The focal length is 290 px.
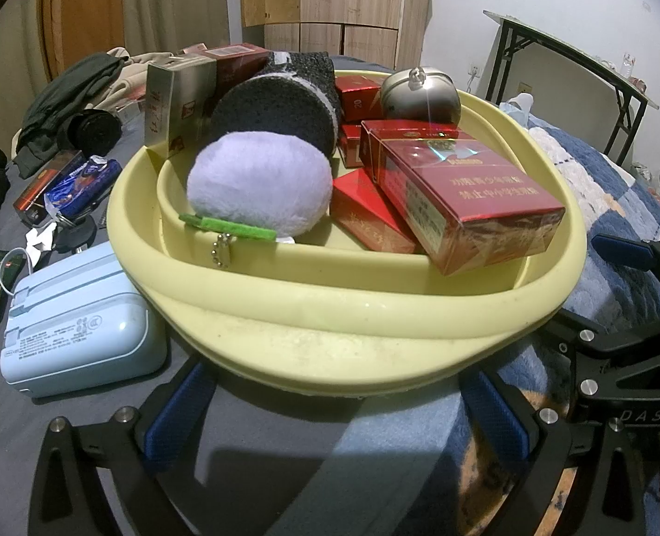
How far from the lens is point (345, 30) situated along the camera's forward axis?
4.403 ft

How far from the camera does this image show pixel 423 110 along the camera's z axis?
123mm

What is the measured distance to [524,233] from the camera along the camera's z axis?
0.273 ft

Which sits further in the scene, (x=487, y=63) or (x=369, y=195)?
(x=487, y=63)

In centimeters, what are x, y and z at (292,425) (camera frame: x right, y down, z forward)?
(-1.4, 5.8, 9.4)

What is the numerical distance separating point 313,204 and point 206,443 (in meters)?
0.102

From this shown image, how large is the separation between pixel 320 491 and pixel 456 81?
2.213 m

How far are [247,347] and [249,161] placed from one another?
6.8cm

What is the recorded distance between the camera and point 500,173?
0.305ft

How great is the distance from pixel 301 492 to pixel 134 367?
8.1 centimetres

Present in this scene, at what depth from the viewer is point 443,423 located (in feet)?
0.303

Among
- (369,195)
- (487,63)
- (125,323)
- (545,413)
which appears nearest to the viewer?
(545,413)

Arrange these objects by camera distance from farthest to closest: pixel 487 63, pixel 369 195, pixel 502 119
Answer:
pixel 487 63, pixel 502 119, pixel 369 195

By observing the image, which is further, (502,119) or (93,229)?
(502,119)

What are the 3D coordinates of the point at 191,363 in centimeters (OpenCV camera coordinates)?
(-5.2, 3.6, 9.5)

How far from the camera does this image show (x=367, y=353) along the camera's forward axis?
0.069m

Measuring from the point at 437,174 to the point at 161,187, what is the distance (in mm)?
125

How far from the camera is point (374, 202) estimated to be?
0.403 ft

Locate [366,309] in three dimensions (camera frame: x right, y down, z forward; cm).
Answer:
(0.9, 1.1, 7.3)

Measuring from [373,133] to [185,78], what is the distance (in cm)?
9.5

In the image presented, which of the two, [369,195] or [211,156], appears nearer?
[211,156]

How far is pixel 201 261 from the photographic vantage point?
0.107 metres

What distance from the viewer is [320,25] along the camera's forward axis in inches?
54.24
